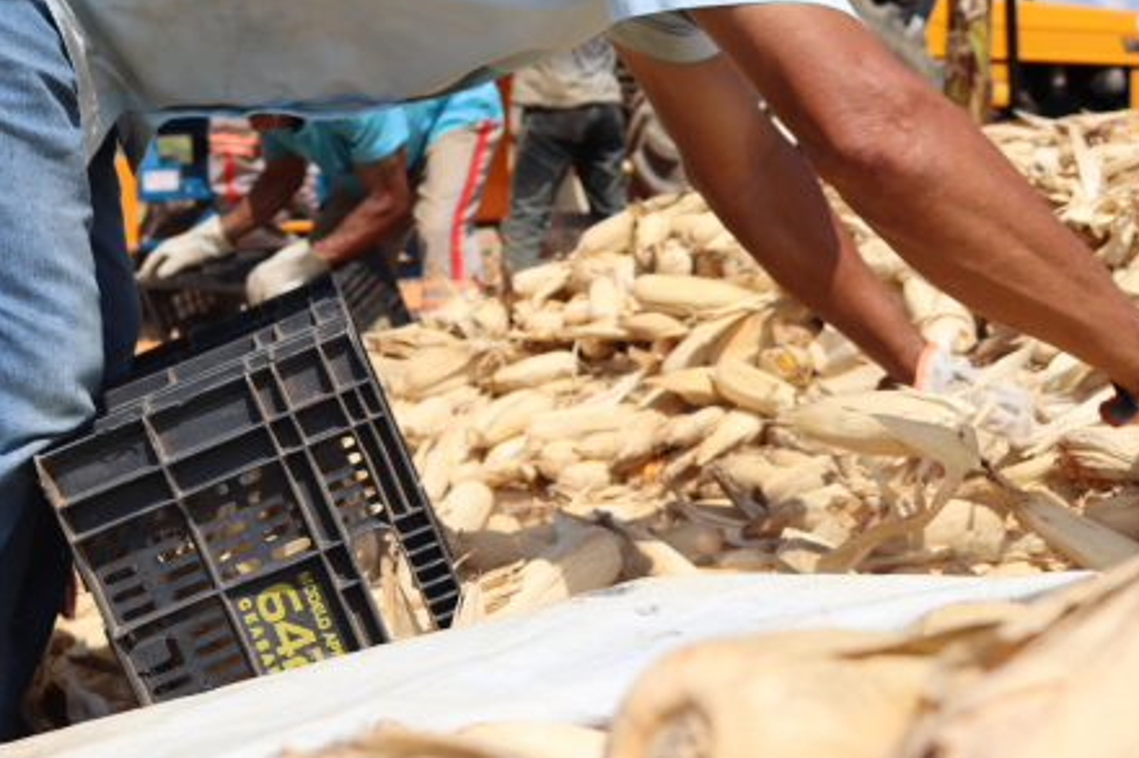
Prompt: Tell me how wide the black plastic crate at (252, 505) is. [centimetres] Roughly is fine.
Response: 40

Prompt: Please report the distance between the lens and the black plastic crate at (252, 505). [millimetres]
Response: 1578

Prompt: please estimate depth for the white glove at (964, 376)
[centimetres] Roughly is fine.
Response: 187

